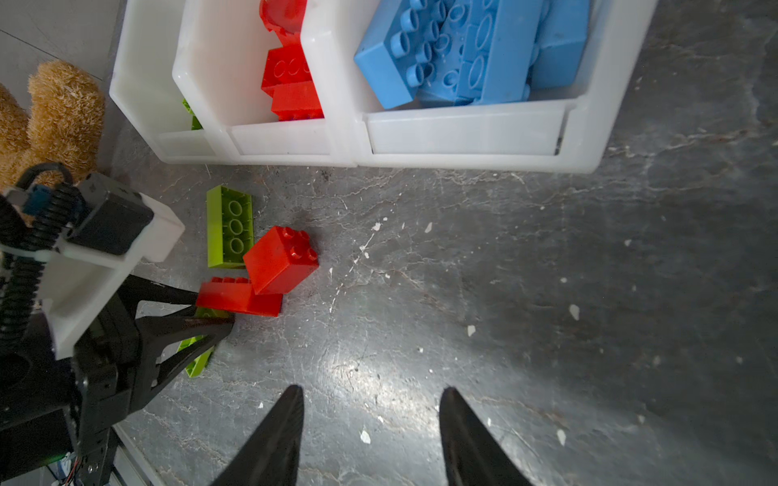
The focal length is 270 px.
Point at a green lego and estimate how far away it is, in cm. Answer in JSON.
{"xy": [231, 225], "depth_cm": 23.5}
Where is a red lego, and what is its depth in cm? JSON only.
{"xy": [282, 258], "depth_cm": 18.6}
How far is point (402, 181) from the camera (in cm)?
18.5
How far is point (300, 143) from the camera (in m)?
0.181
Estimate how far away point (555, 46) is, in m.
0.121
